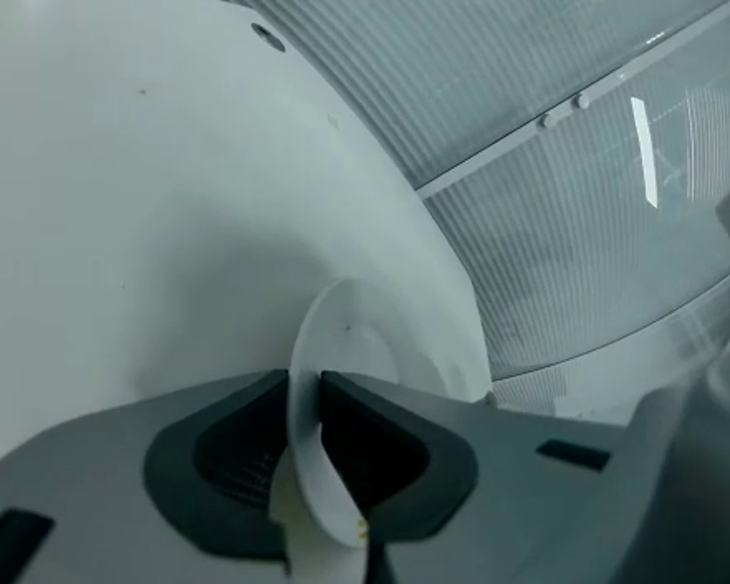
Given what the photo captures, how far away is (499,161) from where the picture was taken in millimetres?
541

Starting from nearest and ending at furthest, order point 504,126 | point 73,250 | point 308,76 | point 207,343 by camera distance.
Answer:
point 73,250 → point 207,343 → point 308,76 → point 504,126

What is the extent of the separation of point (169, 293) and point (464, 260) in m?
0.78

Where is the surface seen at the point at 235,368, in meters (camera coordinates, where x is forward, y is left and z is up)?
(0.098, 0.054, -0.035)

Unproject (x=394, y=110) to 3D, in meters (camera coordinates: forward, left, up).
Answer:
(0.474, -0.084, 0.394)

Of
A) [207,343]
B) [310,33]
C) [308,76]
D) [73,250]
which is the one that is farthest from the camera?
[310,33]

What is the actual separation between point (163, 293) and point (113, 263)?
23 mm

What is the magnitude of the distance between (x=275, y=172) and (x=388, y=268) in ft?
0.49

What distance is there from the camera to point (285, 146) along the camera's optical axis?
0.609 ft

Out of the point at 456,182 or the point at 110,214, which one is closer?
the point at 110,214

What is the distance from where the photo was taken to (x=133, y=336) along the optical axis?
0.06m

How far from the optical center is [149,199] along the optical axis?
0.08 metres

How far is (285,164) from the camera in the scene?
0.18m

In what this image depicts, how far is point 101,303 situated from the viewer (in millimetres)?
56

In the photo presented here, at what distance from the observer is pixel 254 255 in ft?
0.41

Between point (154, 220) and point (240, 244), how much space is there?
47 millimetres

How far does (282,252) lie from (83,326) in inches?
4.36

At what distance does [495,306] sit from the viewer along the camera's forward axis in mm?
885

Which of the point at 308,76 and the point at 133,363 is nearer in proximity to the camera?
the point at 133,363

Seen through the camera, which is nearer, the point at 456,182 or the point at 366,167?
the point at 366,167

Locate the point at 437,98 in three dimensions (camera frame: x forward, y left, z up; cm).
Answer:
(45.3, -17.9, 40.7)

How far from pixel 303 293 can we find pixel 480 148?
1.950 ft

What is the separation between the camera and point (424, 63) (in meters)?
0.40
